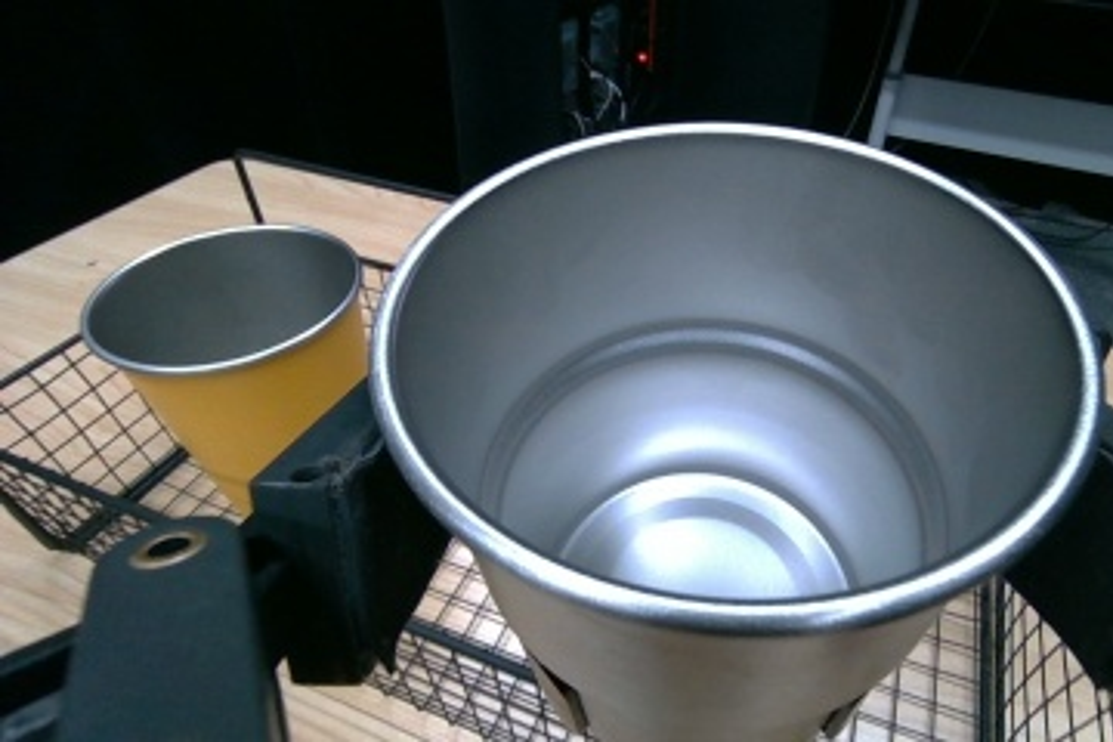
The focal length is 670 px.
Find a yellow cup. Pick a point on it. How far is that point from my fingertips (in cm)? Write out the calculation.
Where the fingertips would meet: at (707, 409), depth ≈ 11.2 cm
Yellow cup: at (224, 319), depth ≈ 26.6 cm
Ahead = object depth − fingertip depth = 26.6 − 11.2 = 15.4 cm
Right of the fingertips ≈ -18.0 cm
Down from the fingertips ≈ -2.7 cm
Straight-line distance = √(ahead² + right² + down²) = √(15.4² + (-18.0)² + (-2.7)²) = 23.8 cm
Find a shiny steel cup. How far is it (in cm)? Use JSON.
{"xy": [697, 452], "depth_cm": 12.1}
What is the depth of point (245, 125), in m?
1.114
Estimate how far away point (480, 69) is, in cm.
144.1
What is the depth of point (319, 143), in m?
1.253
